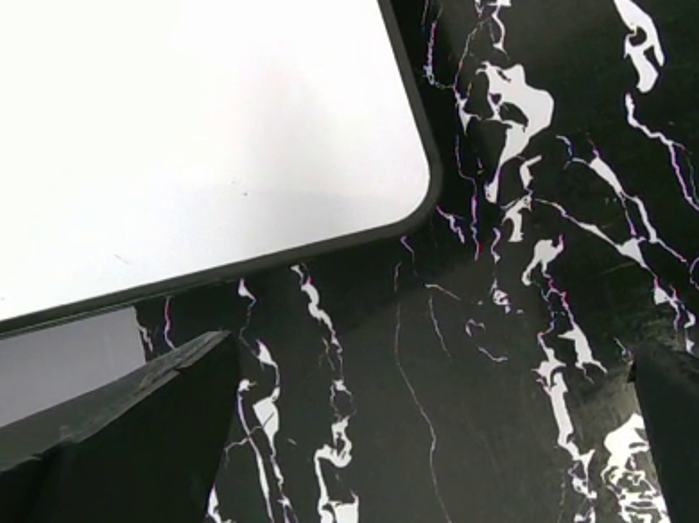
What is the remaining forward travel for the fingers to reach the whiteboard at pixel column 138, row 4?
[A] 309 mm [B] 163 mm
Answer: B
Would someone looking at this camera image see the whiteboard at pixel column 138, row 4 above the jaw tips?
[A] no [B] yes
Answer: B
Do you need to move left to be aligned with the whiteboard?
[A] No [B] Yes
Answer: B
